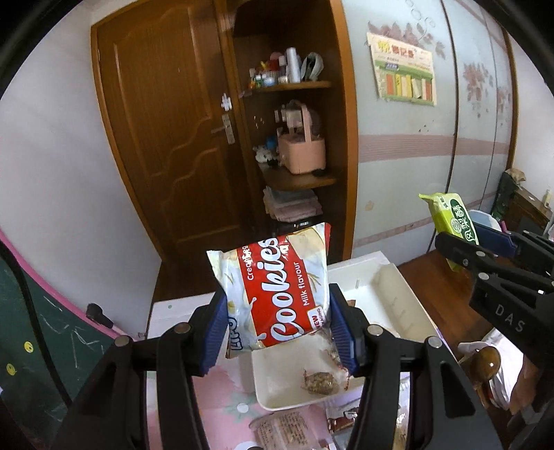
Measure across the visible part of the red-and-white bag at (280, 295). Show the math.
Actual size ~ 5.3 cm
Endpoints: (267, 239), (291, 339)
Apparent size = sqrt((291 - 267)**2 + (339 - 239)**2) = 103 px
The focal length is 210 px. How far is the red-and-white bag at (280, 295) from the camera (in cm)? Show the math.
Depth = focal length * actual size / apparent size = 210 * 5.3 / 103 = 10.8 cm
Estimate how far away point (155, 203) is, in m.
1.329
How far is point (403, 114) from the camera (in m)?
0.686
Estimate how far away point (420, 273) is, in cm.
121.6
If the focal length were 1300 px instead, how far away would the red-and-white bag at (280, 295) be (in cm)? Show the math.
Depth = focal length * actual size / apparent size = 1300 * 5.3 / 103 = 66.9 cm
